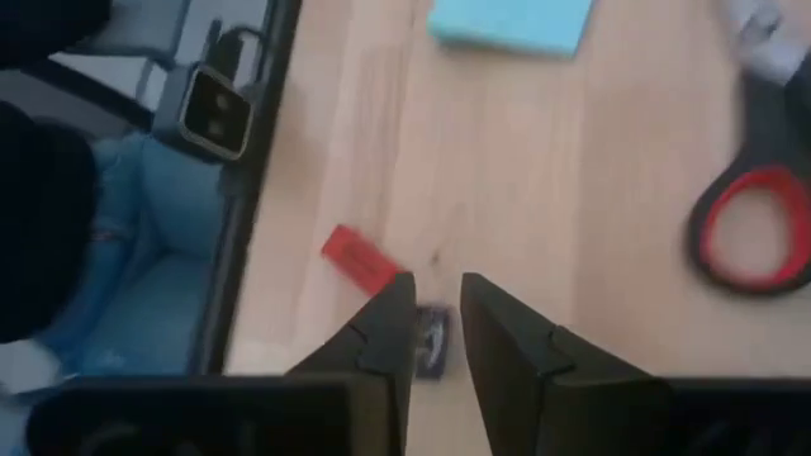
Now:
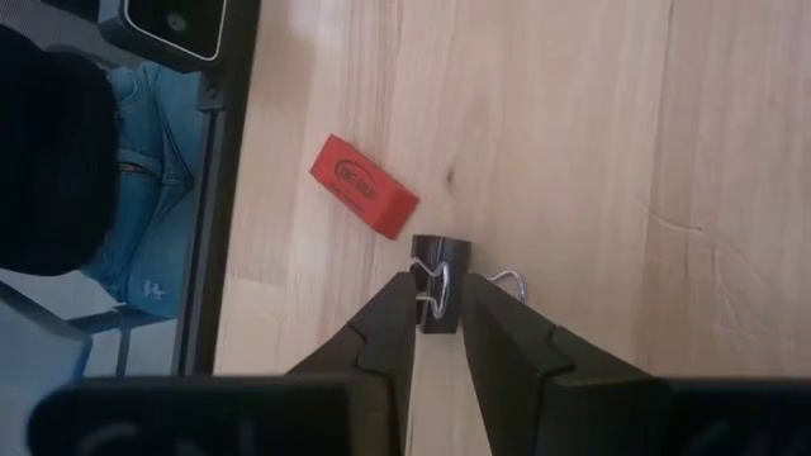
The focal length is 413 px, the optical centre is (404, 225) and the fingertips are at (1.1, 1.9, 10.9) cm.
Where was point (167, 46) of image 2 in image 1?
[208, 146]
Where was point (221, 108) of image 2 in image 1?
[240, 195]
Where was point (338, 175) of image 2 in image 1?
[345, 255]
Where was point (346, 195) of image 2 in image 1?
[351, 271]
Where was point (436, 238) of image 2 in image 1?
[427, 307]
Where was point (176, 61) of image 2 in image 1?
[209, 157]
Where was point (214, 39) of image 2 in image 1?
[240, 142]
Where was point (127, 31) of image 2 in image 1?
[179, 134]
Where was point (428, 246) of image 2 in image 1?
[421, 316]
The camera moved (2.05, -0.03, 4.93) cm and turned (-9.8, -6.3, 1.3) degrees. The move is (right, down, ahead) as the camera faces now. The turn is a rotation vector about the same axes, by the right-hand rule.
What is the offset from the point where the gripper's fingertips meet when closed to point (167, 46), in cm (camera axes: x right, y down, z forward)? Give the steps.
Match in image 1: (208, 146)
Lens distortion: small
With the camera's turn undone = (208, 146) rotated by (9.8, 6.3, -1.3) degrees = (251, 79)
Shift in x = 251 - 167 = 84 px
Pixels from centre = 251 - 404 = -153 px
Depth = (focal length * move right - pixels from centre * move ahead) / shift = (413 * 2.05 - (-153) * 4.93) / 84 = (846.65 - (-754.29)) / 84 = 1600.94 / 84 = 19.1 cm
Right of the camera ≈ -11.1 cm
Down from the camera ≈ -8.4 cm
Offset = (right, down, depth) - fingertips = (-11.1, -8.4, 19.1) - (1.1, 1.9, 10.9) = (-12.2, -10.3, 8.2) cm
Between the fingers? no
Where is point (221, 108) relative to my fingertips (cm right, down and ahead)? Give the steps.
Match in image 1: (240, 195)
Lens distortion: small
With the camera's turn undone = (240, 195) rotated by (9.8, 6.3, -1.3) degrees = (286, 128)
Shift in x = 286 - 221 = 65 px
Pixels from centre = 286 - 404 = -118 px
Depth = (focal length * move right - pixels from centre * move ahead) / shift = (413 * 2.05 - (-118) * 4.93) / 65 = (846.65 - (-581.74)) / 65 = 1428.39 / 65 = 22.0 cm
Right of the camera = (x - centre x) * depth / focal length = (221 - 404) * 22.0 / 413 = -9.7 cm
Down from the camera = (y - centre y) * depth / focal length = (108 - 225) * 22.0 / 413 = -6.2 cm
Offset = (right, down, depth) - fingertips = (-9.7, -6.2, 22.0) - (1.1, 1.9, 10.9) = (-10.8, -8.1, 11.1) cm
Between the fingers? no
